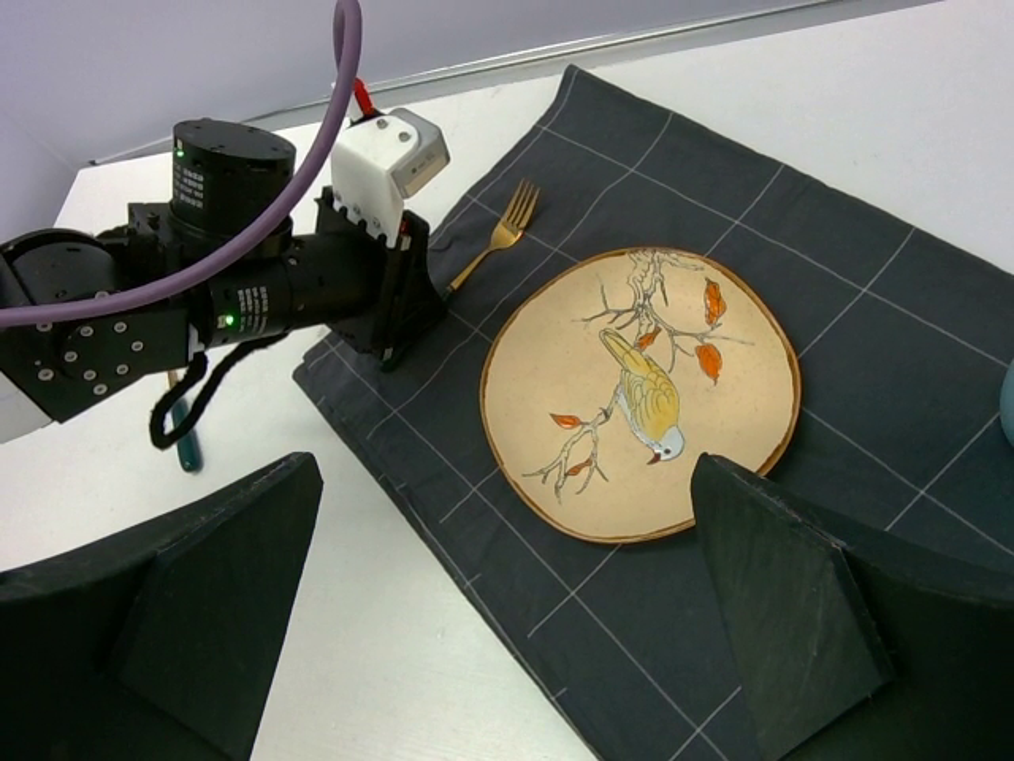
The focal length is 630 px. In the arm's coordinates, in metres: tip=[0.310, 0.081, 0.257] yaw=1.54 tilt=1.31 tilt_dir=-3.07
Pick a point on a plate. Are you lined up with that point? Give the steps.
Plate: pixel (644, 389)
Going straight down, the gripper lands at: (659, 586)
Offset right in the image ≈ 0.003 m
Offset up in the image ≈ 0.122 m
Image right, in the arm's axes = (cos(yaw), sin(yaw)) = (cos(1.54), sin(1.54)) = (0.031, 1.000)
Image up, in the arm's axes = (-sin(yaw), cos(yaw)) = (-1.000, 0.031)
Move = offset right × image right + offset up × image up = 0.003 × (0.031, 1.000) + 0.122 × (-1.000, 0.031) = (-0.122, 0.007) m
Goal = tip + move = (0.310, 0.081) + (-0.122, 0.007) = (0.188, 0.088) m
Distance to move = √((-0.122)² + 0.007²) = 0.122 m
Lined up (within 0.02 m)? 0.122 ≥ 0.02, so no
